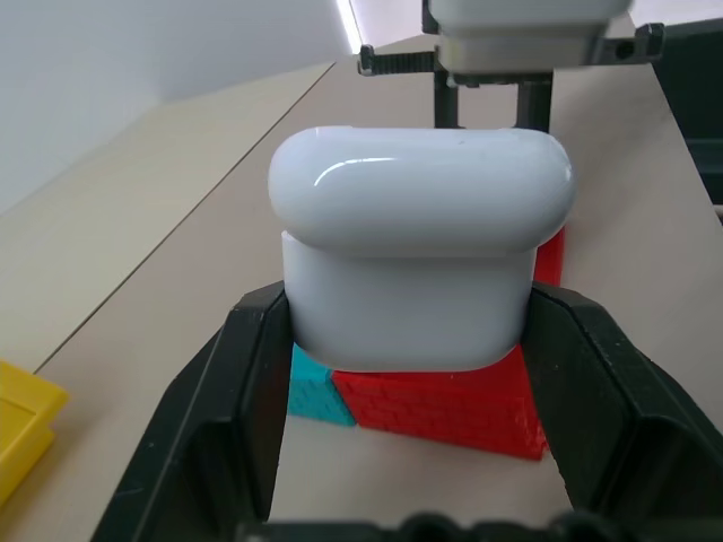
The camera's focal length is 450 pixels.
1. Compare point x=244, y=480 with point x=539, y=94: which one is closer to the camera?
A. point x=244, y=480
B. point x=539, y=94
A. point x=244, y=480
2. From where this photo was taken, how far away is point x=459, y=162?
A. 0.125 metres
B. 0.227 metres
C. 0.038 metres
D. 0.068 metres
D. 0.068 metres
3. How far is point x=78, y=298 from me, looking through this camera?
A. 0.343 metres
B. 0.561 metres
A. 0.343 metres
